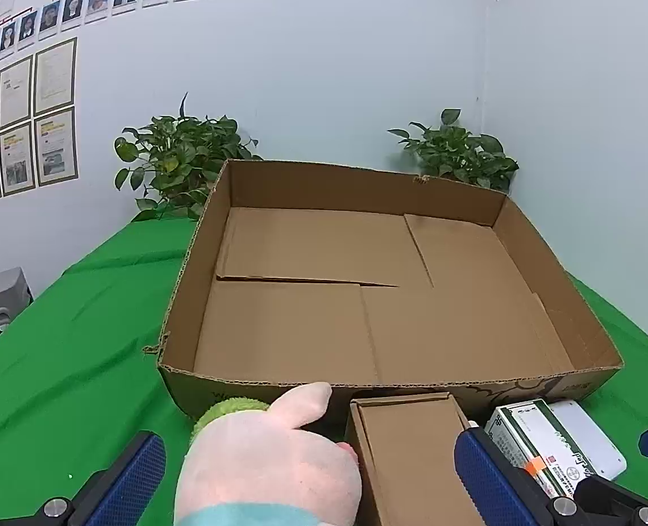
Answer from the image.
How far does point x=249, y=261 lie from the point of view of this shot (centimeters)?
Answer:
41.8 cm
Where in the image do you see a green cloth, and how far from the camera (in centimeters)?
Answer:
x=41, y=389, 26.5 cm
Depth estimate for the big cardboard tray seen at x=563, y=299, please. (in centimeters)
Answer:
38.5 cm
Point x=192, y=152 or point x=457, y=107: which one is nearer the camera?
Answer:
Point x=192, y=152
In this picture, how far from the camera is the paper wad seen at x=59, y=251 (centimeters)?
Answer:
There isn't a paper wad in this view.
